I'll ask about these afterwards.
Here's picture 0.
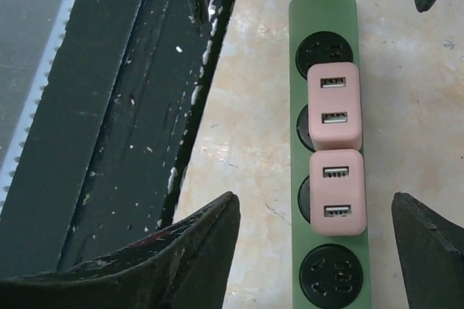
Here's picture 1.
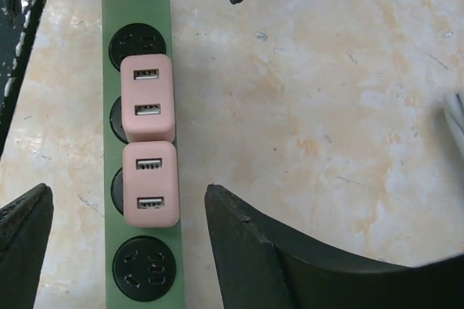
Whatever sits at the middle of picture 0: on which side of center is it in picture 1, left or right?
left
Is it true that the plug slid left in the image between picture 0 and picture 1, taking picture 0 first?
yes
